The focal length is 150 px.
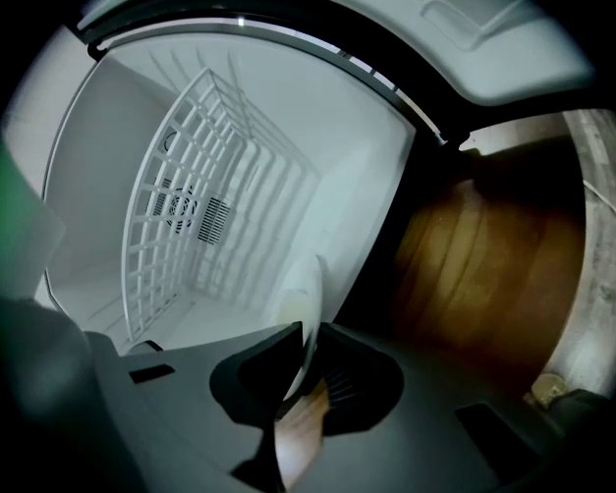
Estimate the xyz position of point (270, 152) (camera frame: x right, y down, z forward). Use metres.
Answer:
(-0.073, -0.184, 0.259)

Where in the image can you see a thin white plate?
(308, 286)

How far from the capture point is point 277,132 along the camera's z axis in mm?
192

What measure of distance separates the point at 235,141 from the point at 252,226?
17.4cm

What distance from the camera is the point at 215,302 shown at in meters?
0.285

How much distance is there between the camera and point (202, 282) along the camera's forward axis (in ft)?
0.912

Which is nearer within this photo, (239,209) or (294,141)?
(294,141)

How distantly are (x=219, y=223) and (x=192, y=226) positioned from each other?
5.8cm

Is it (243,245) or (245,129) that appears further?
(243,245)

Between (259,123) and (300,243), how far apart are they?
8.67 inches

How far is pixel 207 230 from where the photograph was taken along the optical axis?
0.865ft

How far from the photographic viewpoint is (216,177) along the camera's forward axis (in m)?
0.248

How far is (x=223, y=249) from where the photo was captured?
0.910 feet

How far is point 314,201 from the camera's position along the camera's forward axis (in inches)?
11.31

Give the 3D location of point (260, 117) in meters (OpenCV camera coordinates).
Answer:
(-0.067, -0.184, 0.167)

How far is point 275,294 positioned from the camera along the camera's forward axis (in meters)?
0.314

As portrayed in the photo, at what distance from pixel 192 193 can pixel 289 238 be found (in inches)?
8.39
